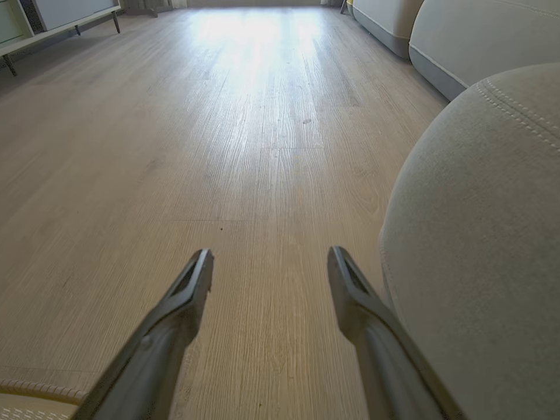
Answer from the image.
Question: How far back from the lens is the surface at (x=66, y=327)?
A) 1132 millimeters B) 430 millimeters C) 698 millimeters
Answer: B) 430 millimeters

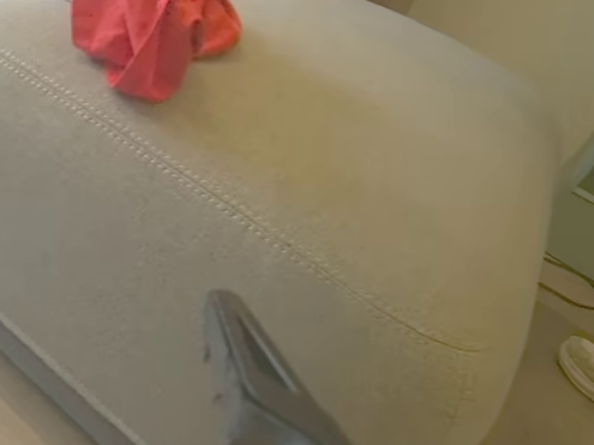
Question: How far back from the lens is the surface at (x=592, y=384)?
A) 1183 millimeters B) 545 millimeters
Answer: A) 1183 millimeters

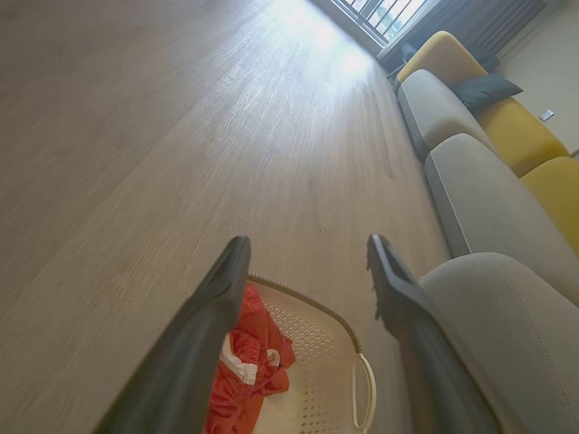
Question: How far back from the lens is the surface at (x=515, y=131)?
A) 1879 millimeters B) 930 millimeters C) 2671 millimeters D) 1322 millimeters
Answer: A) 1879 millimeters

